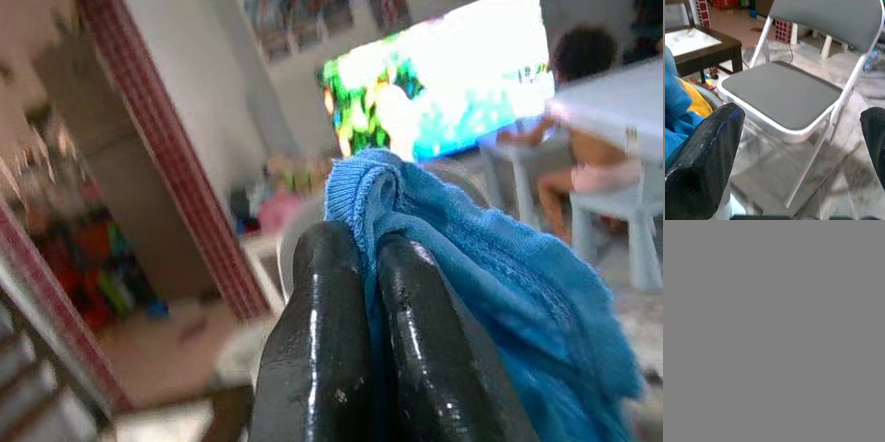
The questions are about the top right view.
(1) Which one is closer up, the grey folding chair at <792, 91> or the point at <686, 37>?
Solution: the grey folding chair at <792, 91>
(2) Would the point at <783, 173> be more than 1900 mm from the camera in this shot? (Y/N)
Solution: N
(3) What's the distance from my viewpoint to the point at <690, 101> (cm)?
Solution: Depth: 28.1 cm.
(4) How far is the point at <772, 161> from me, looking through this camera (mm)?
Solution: Looks like 946 mm.
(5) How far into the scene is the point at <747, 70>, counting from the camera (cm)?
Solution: I'd say 78.5 cm.
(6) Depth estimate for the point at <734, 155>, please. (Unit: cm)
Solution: Roughly 9.8 cm from the viewpoint.
